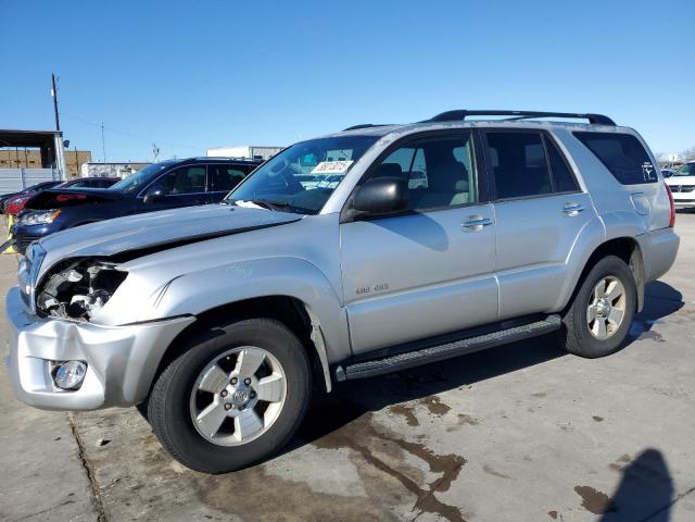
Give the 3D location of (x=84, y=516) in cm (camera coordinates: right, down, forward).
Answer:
(-124, 120, 274)

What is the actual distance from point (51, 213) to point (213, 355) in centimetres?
575

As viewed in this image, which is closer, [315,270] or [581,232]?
[315,270]

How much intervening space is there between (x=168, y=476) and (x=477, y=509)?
160 centimetres

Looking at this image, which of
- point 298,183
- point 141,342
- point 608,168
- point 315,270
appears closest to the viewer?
point 141,342

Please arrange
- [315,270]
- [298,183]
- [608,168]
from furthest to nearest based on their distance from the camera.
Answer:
[608,168], [298,183], [315,270]

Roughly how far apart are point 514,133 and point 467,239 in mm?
1092

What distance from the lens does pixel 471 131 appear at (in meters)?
4.10

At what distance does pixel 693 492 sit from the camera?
2.83 metres

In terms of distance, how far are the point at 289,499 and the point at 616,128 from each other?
417 cm

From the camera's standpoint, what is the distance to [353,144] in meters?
3.87

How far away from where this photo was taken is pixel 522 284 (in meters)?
4.07

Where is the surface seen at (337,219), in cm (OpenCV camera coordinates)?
(-6, -24, 336)

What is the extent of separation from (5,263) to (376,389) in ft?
27.5

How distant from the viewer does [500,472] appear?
306 cm

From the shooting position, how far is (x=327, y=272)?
3234 millimetres

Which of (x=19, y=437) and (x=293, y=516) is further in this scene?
(x=19, y=437)

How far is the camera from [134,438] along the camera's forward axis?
11.5 feet

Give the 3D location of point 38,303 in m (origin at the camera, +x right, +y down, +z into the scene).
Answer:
(-1.64, 0.23, 3.07)

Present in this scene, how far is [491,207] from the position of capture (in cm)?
396

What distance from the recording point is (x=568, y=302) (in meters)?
4.58

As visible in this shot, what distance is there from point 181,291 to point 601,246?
3437 mm

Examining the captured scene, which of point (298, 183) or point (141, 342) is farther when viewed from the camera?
point (298, 183)
